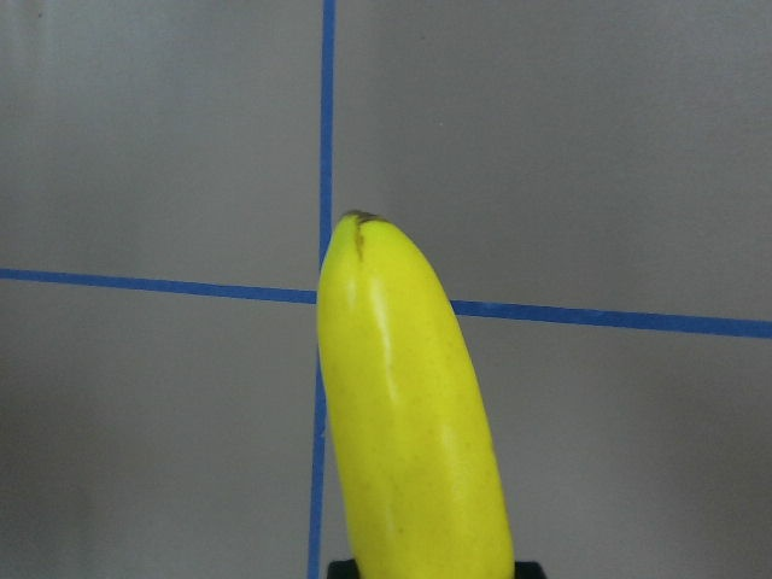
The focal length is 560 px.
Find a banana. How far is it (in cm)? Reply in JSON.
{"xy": [425, 506], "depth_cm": 13.2}
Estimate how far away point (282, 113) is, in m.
0.43
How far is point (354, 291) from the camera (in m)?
0.14
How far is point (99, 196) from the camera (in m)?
0.50
